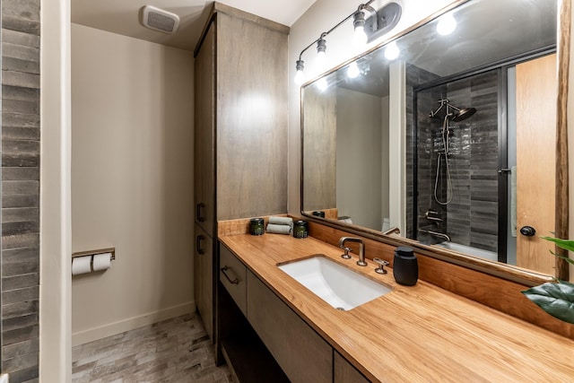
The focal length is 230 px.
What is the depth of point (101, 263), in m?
1.797
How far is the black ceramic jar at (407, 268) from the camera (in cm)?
88.6
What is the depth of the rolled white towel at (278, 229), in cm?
165.0
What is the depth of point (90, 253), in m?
1.827
